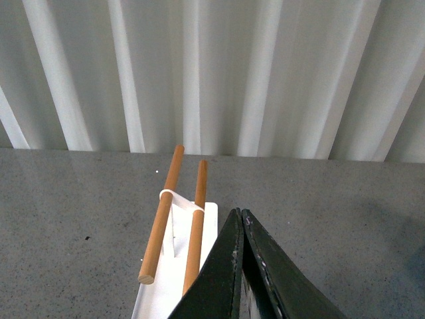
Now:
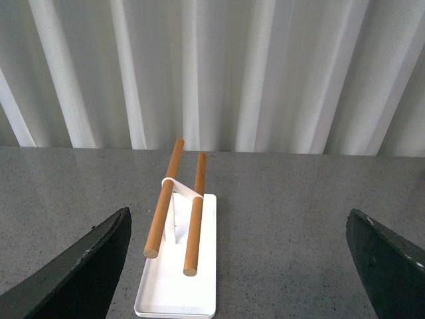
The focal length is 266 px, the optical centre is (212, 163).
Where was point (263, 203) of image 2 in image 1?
[267, 213]
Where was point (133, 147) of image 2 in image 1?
[131, 150]
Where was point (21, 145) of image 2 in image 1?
[15, 147]
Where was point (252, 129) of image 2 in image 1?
[255, 133]
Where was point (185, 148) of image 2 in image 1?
[185, 152]
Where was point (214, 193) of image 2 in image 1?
[215, 201]
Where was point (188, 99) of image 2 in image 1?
[189, 101]
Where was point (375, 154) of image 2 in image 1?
[383, 160]
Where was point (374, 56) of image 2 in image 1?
[385, 58]
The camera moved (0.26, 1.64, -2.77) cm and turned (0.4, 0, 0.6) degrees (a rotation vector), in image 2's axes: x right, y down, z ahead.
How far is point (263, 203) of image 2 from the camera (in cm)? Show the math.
Match in image 1: (267, 213)
Lens distortion: small
Without the rotation = (267, 213) rotated by (-0.4, 0, -0.6) degrees = (268, 214)
Disparity in y = 214 − 203 = 11 px
Pixels from centre = 214 − 163 = 51 px
Depth = (focal length × move down − pixels from centre × move ahead) / disparity = (266 × 1.64 − 51 × (-2.77)) / 11 = (436.24 − (-141.27)) / 11 = 577.51 / 11 = 52.5 cm
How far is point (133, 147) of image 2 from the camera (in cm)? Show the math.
Match in image 1: (131, 150)
Lens distortion: small
Without the rotation = (131, 150) rotated by (-0.4, 0, -0.6) degrees = (131, 153)
Disparity in y = 153 − 147 = 6 px, too small to triangulate
Estimated depth ≈ 70.8 cm
